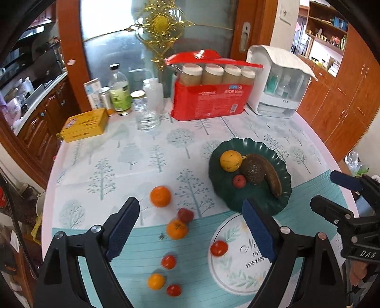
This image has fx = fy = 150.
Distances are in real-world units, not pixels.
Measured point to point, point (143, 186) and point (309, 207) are 476 mm apart.
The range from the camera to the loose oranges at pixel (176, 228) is 252 mm.
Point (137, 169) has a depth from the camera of 362 mm.
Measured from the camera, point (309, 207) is 311 mm away.
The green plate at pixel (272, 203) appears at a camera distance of 310 mm.
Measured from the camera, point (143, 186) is 334 mm away.
